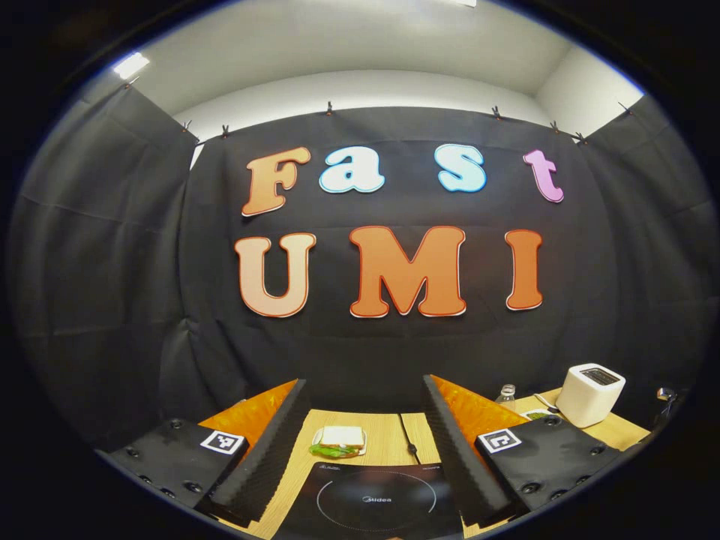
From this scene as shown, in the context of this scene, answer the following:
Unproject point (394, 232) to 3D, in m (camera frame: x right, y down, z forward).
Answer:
(0.106, -0.130, 0.713)

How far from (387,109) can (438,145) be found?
31.7 centimetres

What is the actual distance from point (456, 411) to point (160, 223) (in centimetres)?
103.3

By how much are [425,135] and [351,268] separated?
63.1 cm

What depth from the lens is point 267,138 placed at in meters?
0.828

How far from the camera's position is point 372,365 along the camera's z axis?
72.1 centimetres

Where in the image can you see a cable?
(410, 445)

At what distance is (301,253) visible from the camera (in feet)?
2.446

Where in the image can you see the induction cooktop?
(375, 499)

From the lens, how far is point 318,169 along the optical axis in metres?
0.761

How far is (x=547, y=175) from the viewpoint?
0.632 metres

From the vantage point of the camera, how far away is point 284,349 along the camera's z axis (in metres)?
0.761

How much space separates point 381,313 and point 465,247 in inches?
13.57

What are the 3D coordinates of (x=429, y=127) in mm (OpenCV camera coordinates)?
(268, -624, 747)

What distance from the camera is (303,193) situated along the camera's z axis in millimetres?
761

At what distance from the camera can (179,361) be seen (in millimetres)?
625

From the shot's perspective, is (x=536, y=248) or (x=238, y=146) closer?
(x=536, y=248)

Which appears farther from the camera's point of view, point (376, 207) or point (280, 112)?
point (280, 112)

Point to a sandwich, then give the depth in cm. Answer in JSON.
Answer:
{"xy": [339, 440], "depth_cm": 45.2}
